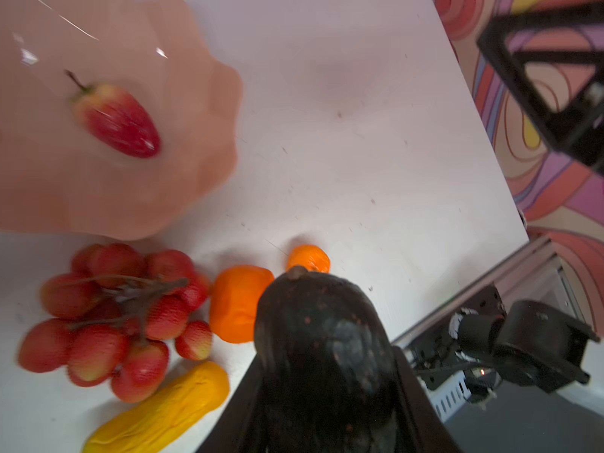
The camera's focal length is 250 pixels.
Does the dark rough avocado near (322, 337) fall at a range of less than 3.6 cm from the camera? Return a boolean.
false
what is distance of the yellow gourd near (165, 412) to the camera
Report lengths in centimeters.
Looks like 24.2 cm.
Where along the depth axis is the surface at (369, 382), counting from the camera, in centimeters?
I'd say 6.5 cm.
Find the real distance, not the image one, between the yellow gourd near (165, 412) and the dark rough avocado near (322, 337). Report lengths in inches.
Around 10.0 in, point to point.
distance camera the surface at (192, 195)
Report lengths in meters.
Roughly 0.267 m from the viewpoint.
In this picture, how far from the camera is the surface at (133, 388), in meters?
Depth: 0.228 m.
